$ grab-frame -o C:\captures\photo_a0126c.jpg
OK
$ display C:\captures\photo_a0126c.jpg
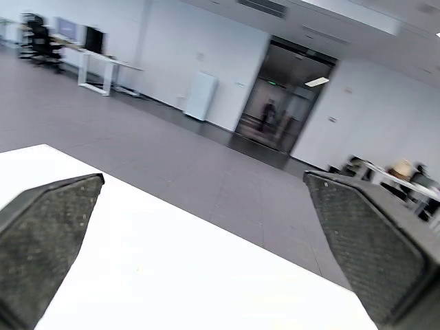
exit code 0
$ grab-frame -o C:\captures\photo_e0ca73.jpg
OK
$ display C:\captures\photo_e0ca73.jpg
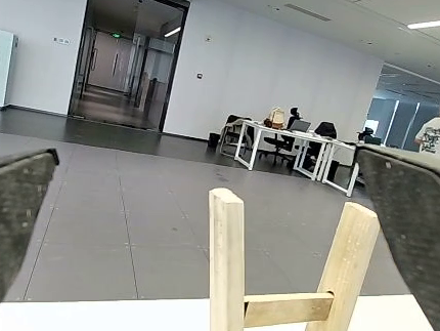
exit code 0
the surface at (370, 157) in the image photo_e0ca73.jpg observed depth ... 9 cm.
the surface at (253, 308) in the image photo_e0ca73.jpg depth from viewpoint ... 24 cm.
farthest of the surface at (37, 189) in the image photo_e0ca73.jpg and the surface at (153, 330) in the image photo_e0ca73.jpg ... The surface at (153, 330) in the image photo_e0ca73.jpg.
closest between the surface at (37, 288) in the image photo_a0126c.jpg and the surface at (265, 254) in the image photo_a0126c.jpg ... The surface at (37, 288) in the image photo_a0126c.jpg.
